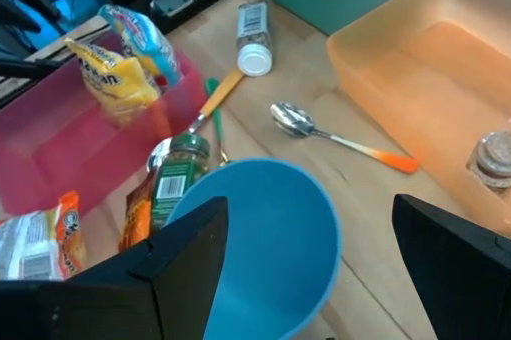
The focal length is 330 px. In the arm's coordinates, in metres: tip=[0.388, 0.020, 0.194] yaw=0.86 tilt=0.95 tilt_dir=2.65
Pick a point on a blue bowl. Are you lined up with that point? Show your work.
Blue bowl: pixel (259, 241)
Going straight down, the gripper lands at: (370, 300)
Gap right in the image ≈ -0.097 m
Gap up in the image ≈ 0.054 m
Image right, in the arm's axes = (cos(yaw), sin(yaw)) = (cos(0.86), sin(0.86)) = (0.652, 0.758)
Image up, in the arm's axes = (-sin(yaw), cos(yaw)) = (-0.758, 0.652)
Move = gap right * image right + gap up * image up = -0.097 * (0.652, 0.758) + 0.054 * (-0.758, 0.652) = (-0.104, -0.038) m
Goal = tip + move = (0.388, 0.020) + (-0.104, -0.038) = (0.284, -0.018) m
Distance to move = sqrt((-0.104)^2 + (-0.038)^2) = 0.111 m
Lined up (within 0.02 m)? 0.111 >= 0.02, so no
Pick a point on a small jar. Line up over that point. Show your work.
Small jar: pixel (498, 159)
Going straight down, the gripper lands at: (370, 300)
Gap right in the image ≈ 0.115 m
Gap up in the image ≈ 0.090 m
Image right, in the arm's axes = (cos(yaw), sin(yaw)) = (cos(0.86), sin(0.86)) = (0.652, 0.758)
Image up, in the arm's axes = (-sin(yaw), cos(yaw)) = (-0.758, 0.652)
Move = gap right * image right + gap up * image up = 0.115 * (0.652, 0.758) + 0.090 * (-0.758, 0.652) = (0.007, 0.146) m
Goal = tip + move = (0.388, 0.020) + (0.007, 0.146) = (0.395, 0.166) m
Distance to move = sqrt(0.007^2 + 0.146^2) = 0.146 m
Already lined up (within 0.02 m)? 0.146 >= 0.02, so no
